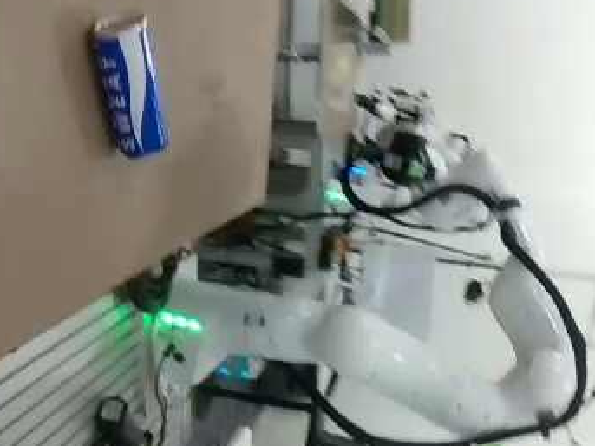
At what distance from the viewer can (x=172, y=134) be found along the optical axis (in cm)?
74.2

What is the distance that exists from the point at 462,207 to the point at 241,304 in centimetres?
45.7

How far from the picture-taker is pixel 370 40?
3.102 meters

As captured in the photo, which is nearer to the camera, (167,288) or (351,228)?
(167,288)

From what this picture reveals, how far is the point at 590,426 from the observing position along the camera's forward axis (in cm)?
440.4

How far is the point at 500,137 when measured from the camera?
14.149ft

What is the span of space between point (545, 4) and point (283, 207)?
2636 mm

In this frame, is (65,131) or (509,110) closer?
(65,131)

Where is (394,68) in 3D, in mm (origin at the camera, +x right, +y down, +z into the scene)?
(700, -1122, 4437)

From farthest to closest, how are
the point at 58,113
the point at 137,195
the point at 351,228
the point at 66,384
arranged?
1. the point at 351,228
2. the point at 66,384
3. the point at 137,195
4. the point at 58,113

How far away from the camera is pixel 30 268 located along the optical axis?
0.488m

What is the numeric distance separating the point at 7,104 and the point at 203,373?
75.1cm

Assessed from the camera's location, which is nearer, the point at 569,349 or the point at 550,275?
the point at 569,349

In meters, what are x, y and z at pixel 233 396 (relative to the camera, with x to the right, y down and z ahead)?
(-0.397, 1.069, 3.777)

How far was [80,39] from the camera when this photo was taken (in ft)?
1.703

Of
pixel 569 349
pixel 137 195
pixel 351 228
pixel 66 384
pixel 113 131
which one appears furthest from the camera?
pixel 351 228

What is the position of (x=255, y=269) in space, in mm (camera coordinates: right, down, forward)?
(-197, 220, 2968)

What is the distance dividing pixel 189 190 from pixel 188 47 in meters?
0.185

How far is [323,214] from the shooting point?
2627mm

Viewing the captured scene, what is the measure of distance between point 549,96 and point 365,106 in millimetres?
1731

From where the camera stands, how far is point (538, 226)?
4322 millimetres

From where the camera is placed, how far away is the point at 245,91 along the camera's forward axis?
99.5cm

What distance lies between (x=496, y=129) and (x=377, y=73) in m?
0.945
